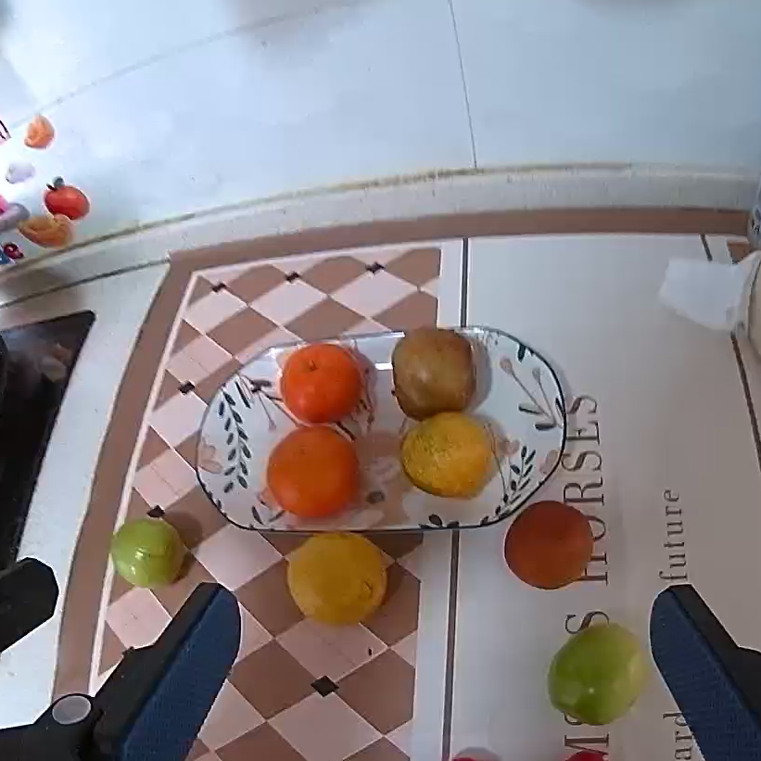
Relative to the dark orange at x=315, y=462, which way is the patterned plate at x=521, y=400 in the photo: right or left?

Right.

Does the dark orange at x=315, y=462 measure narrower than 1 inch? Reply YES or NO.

NO.

